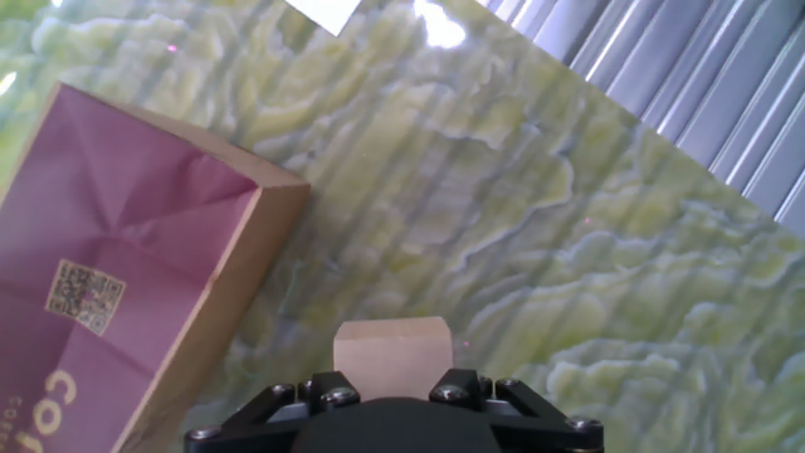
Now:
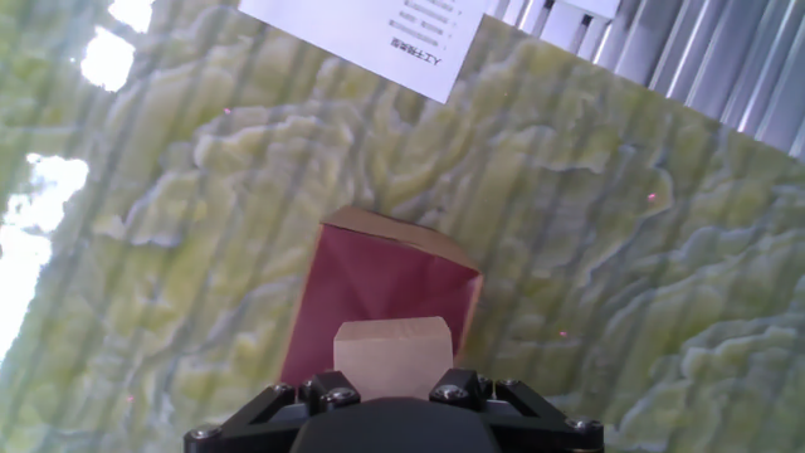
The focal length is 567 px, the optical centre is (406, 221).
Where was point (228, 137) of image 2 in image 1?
[76, 25]
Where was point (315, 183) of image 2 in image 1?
[169, 95]
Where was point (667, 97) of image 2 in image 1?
[585, 80]
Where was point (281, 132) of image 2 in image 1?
[139, 30]
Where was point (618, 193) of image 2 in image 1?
[512, 175]
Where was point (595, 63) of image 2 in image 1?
[513, 26]
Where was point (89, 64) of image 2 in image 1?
out of view
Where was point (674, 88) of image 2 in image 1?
[595, 73]
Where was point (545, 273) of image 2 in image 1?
[416, 249]
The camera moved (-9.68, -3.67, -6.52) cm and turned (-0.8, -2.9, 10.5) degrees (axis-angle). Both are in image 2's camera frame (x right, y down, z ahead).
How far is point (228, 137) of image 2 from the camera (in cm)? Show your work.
Same point in image 1: (76, 25)
Lens distortion: small
With the camera's turn undone = (76, 25) rotated by (0.8, 2.9, -10.5) degrees = (82, 81)
Shift in x = 82 - 228 = -146 px
Pixels from centre = 82 - 406 = -324 px
Depth = (focal length · move right - pixels from centre · move ahead) / shift = (567 · (-9.68) - (-324) · (-6.52)) / (-146) = (-5488.56 - 2112.48) / (-146) = -7601.04 / (-146) = 52.1 cm
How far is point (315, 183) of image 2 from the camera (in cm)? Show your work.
Same point in image 1: (169, 95)
Lens distortion: small
With the camera's turn undone = (169, 95) rotated by (0.8, 2.9, -10.5) degrees = (182, 131)
Shift in x = 182 - 315 = -133 px
Pixels from centre = 182 - 406 = -224 px
Depth = (focal length · move right - pixels from centre · move ahead) / shift = (567 · (-9.68) - (-224) · (-6.52)) / (-133) = (-5488.56 - 1460.48) / (-133) = -6949.04 / (-133) = 52.2 cm
